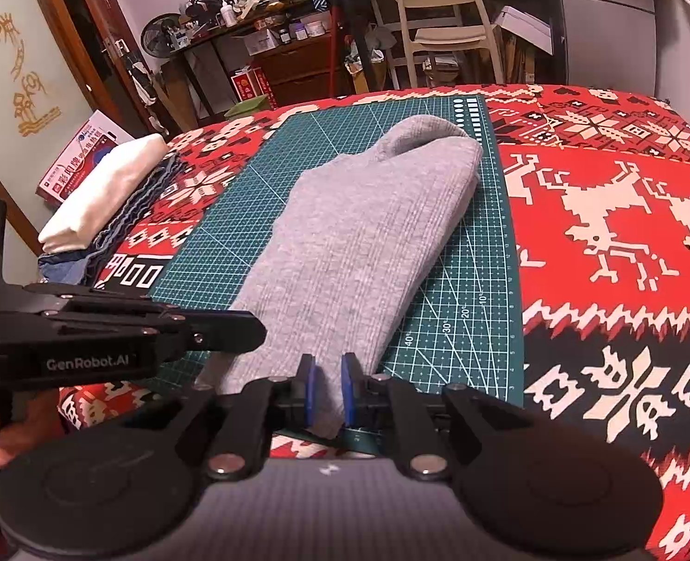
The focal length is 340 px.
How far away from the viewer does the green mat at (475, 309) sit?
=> It's 18.7 cm away.
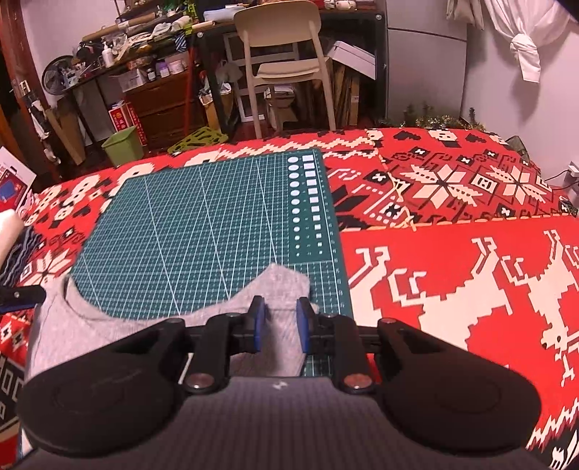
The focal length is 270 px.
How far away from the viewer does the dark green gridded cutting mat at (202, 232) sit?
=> It's 25.5 cm away.
